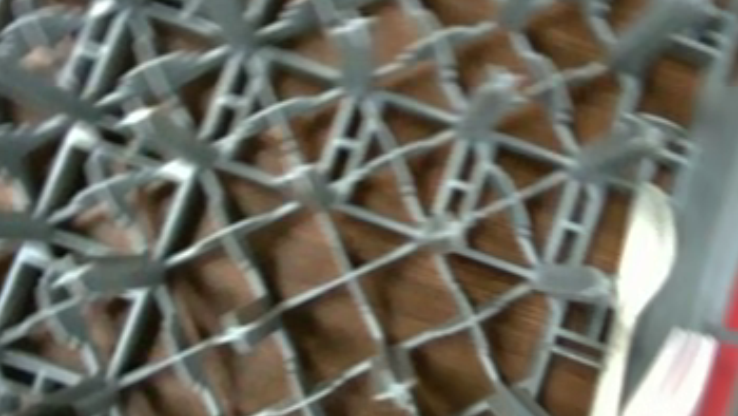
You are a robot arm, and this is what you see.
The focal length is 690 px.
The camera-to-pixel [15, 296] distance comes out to 29.6 centimetres.
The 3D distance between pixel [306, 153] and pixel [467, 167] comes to 7.1 centimetres.
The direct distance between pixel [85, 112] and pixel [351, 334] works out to 14.4 centimetres.
